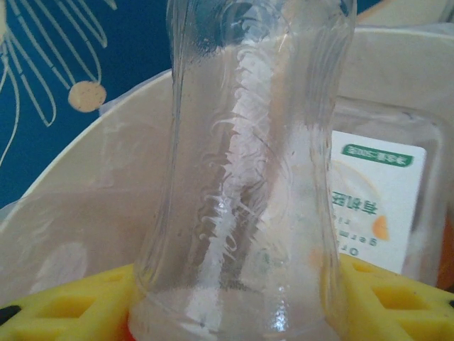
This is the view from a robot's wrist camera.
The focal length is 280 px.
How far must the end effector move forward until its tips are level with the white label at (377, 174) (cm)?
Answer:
4.2 cm from the fingertips.
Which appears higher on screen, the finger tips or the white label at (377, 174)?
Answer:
The white label at (377, 174) is higher in the image.
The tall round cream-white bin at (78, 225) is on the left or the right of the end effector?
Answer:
Looks like left.
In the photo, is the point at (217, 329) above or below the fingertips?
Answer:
The point at (217, 329) appears below the fingertips in the photo.
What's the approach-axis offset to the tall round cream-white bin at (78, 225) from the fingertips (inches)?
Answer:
1.7 in ahead.
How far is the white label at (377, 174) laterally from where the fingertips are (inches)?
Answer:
For the white label at (377, 174): 2.6 in to the right.
